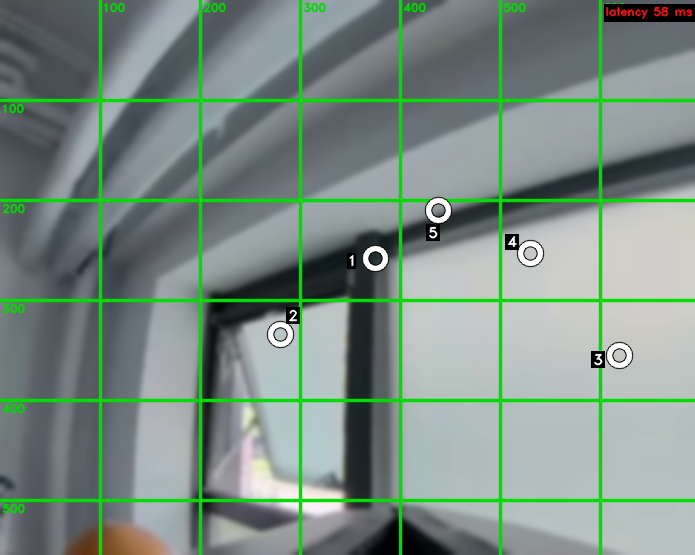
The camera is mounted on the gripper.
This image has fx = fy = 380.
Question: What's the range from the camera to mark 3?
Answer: 67.9 cm

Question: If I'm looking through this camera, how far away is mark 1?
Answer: 110.3 cm

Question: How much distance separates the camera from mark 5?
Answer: 98.8 cm

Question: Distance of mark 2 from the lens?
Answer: 152.9 cm

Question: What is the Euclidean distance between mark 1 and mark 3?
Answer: 68.2 cm

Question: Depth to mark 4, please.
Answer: 88.6 cm

